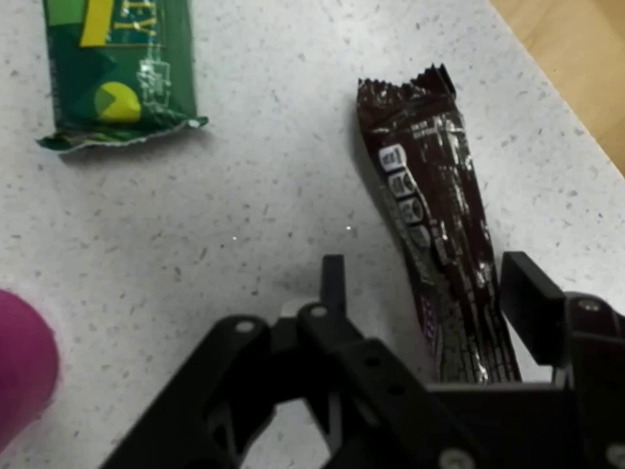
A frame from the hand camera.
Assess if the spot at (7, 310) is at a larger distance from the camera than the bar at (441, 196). yes
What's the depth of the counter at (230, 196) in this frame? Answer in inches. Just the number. 6.8
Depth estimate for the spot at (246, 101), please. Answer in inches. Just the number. 6.6
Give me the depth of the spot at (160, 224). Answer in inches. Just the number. 6.9
